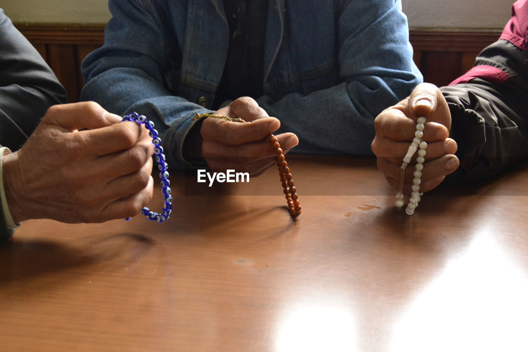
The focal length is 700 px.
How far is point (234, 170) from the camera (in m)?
0.59
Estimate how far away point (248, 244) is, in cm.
48.3
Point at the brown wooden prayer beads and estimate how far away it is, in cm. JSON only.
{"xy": [280, 164], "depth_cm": 54.2}
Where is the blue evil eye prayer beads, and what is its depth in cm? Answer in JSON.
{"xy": [160, 166], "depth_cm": 50.9}
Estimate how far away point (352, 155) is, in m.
0.70
